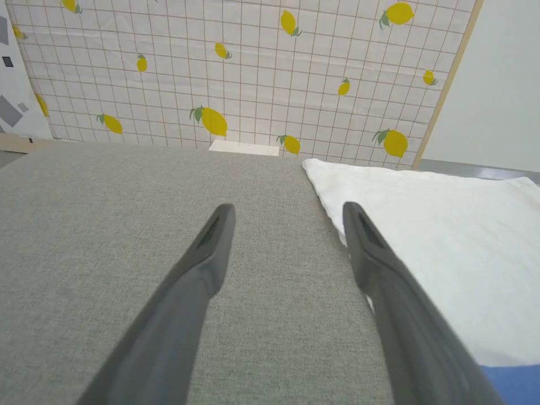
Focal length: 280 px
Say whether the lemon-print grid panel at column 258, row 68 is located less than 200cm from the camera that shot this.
Yes.

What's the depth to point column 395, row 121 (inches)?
32.9

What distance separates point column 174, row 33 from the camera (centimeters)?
73.9

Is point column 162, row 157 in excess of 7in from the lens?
Yes.

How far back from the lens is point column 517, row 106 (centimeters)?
93.5

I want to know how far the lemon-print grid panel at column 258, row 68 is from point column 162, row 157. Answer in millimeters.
529

